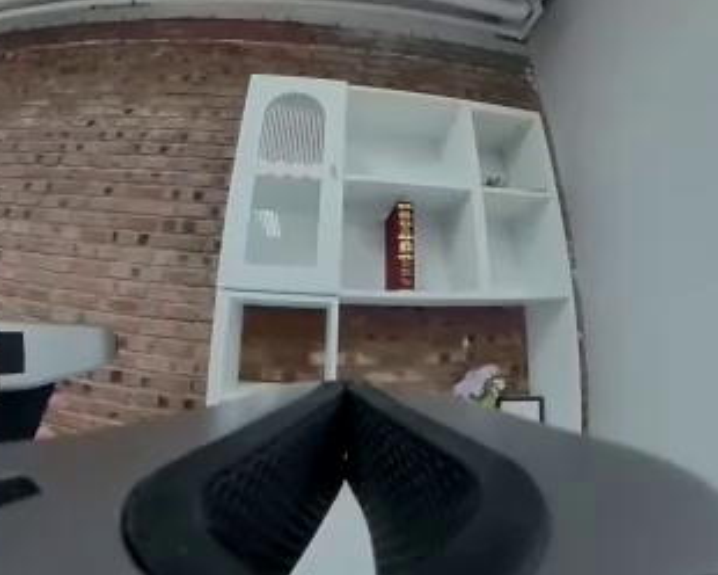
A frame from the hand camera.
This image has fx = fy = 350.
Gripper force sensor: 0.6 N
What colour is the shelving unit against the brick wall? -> The shelving unit is white.
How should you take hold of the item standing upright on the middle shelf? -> Grip it gently by its spine and sides, and pull it straight out so it doesn't tip over.
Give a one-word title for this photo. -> Shelving
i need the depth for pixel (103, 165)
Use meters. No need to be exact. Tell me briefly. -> The depth of pixel (103, 165) is 1.1 meters.
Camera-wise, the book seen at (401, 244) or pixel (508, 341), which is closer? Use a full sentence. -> In the comparison between the book seen at (401, 244) and pixel (508, 341), the closer to the camera is the book seen at (401, 244).
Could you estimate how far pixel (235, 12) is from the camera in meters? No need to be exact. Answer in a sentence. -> The distance from the camera to pixel (235, 12) comes out to 1.3 meters.
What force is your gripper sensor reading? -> My gripper force sensor reads 0.6 N.
